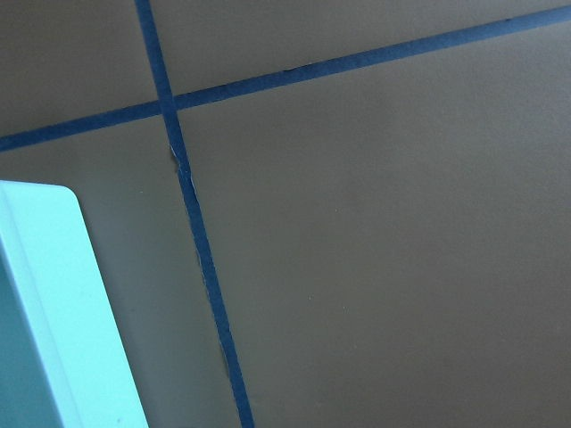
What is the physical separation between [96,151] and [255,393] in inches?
8.45

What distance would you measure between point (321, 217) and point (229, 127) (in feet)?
0.30

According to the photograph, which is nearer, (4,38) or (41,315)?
(41,315)

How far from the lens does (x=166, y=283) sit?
305 mm

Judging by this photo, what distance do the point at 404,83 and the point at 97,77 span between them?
217 mm

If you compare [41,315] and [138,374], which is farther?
[138,374]

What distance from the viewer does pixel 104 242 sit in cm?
30.1

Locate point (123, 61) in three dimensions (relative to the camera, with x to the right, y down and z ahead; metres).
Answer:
(-0.114, -0.106, 0.289)

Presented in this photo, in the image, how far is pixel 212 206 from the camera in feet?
0.98

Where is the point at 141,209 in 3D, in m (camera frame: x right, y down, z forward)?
(-0.105, -0.002, 0.299)

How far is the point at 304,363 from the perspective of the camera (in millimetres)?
313

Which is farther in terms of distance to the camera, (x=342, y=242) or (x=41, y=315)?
(x=342, y=242)

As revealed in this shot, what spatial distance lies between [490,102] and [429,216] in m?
0.09

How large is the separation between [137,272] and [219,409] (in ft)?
0.40

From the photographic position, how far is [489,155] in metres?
0.30

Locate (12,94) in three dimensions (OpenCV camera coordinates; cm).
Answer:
(-19.4, -8.4, 29.0)

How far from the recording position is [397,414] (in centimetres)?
31.8

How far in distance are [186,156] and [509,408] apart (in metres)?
0.31

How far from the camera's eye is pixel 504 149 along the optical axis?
0.30m

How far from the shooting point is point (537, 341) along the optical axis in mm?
314

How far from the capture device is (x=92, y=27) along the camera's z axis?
0.29 meters
